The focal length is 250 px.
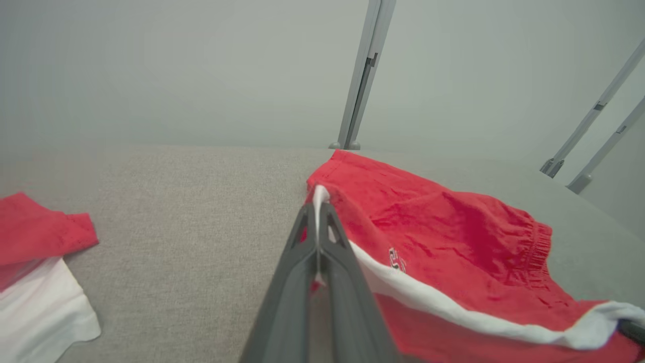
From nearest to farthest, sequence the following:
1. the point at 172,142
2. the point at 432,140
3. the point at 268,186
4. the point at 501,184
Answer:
the point at 268,186 → the point at 501,184 → the point at 172,142 → the point at 432,140

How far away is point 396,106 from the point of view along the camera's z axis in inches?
30.85

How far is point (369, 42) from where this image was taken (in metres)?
0.646

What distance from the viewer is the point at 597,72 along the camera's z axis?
0.837 meters

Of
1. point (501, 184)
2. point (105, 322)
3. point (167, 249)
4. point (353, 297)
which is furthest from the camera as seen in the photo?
point (501, 184)

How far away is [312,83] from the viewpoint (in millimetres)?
673

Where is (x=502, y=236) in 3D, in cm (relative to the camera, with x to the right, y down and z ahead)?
(20.2, 4.9, 27.5)

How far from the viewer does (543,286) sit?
0.887 feet

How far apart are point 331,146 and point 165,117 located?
0.477 m

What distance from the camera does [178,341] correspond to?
0.182m

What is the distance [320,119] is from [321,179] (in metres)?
0.454

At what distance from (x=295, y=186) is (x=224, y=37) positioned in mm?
449

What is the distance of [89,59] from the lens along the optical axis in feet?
1.693

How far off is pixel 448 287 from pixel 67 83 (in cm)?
84.2

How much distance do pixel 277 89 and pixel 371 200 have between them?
48.4 centimetres

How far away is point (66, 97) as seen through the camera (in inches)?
21.54

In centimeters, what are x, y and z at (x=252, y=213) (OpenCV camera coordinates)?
(-8.5, 2.4, 29.5)

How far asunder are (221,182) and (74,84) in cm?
53.6

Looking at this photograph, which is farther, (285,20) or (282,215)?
(285,20)

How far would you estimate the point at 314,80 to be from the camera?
2.195 ft

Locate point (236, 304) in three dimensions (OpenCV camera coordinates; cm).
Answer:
(-7.4, 9.5, 20.9)

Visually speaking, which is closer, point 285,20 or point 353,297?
point 353,297

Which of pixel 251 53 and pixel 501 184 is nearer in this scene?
pixel 501 184
